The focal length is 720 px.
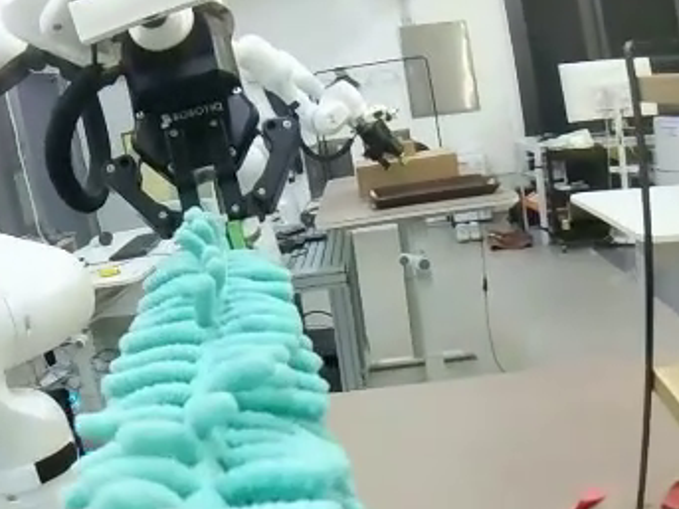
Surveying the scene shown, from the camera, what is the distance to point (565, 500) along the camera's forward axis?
56.9 cm

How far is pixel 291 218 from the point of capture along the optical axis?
276.5 cm

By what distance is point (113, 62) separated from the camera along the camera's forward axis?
1.440 feet

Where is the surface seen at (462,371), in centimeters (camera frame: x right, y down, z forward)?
(55.2, 50.5, 310.5)

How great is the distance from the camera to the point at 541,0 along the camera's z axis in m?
6.280

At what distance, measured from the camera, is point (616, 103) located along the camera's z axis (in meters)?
5.171

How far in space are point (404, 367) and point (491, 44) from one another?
414.8 cm

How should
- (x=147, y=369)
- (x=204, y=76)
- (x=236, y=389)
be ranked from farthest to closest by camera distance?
(x=204, y=76) > (x=147, y=369) > (x=236, y=389)

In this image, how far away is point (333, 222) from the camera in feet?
6.694

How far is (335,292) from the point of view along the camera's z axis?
6.904 ft

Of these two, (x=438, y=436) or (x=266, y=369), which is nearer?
(x=266, y=369)

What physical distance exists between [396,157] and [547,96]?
4660 millimetres

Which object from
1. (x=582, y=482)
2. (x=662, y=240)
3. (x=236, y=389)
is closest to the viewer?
(x=236, y=389)

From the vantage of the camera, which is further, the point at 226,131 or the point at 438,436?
the point at 438,436

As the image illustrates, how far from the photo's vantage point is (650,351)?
42.4cm

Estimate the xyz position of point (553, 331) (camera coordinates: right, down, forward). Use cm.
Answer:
(107.1, 35.8, 343.4)

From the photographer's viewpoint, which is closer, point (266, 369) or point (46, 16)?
point (266, 369)

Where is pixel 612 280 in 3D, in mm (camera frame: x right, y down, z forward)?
(1683, 119, 4170)

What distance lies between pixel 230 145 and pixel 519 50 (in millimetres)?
6441

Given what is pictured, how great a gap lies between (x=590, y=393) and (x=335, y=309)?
4.584ft

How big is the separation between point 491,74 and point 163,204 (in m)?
6.280

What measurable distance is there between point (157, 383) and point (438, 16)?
6430 mm

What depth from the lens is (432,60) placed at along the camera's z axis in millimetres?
6131
